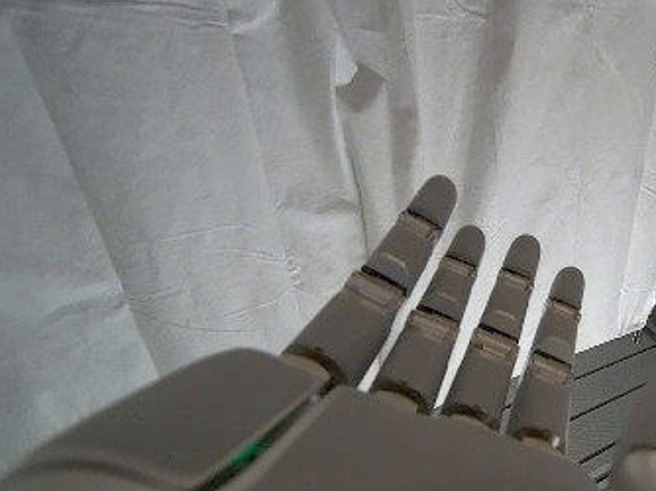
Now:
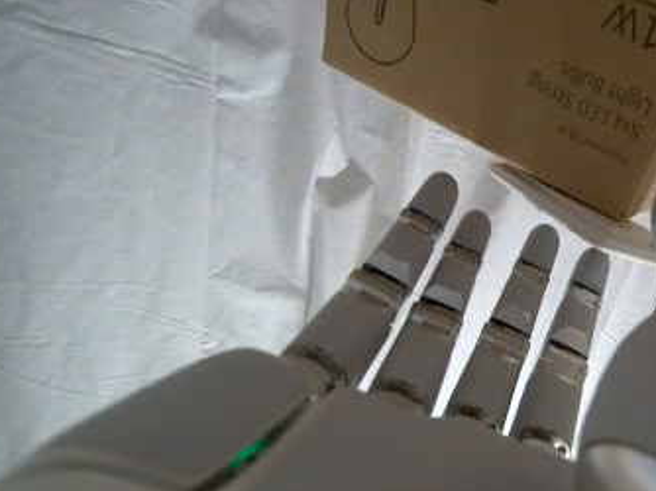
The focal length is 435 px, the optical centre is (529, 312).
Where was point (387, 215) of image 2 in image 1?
[405, 110]
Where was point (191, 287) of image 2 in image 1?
[266, 220]
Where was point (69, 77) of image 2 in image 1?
[118, 44]
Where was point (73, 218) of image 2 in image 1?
[161, 176]
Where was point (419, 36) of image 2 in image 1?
out of view
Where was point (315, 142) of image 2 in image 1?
[323, 49]
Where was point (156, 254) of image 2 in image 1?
[230, 195]
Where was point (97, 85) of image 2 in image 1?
[140, 45]
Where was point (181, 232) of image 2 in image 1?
[243, 170]
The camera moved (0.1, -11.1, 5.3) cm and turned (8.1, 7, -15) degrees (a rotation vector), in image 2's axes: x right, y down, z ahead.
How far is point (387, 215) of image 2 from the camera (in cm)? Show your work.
In image 1: (405, 110)
Lens distortion: small, but non-square pixels can throw off triangulation
Depth by eye ≈ 61.1 cm
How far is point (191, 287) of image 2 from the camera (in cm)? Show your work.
In image 1: (266, 220)
Lens distortion: small, but non-square pixels can throw off triangulation
Depth by eye ≈ 53.6 cm
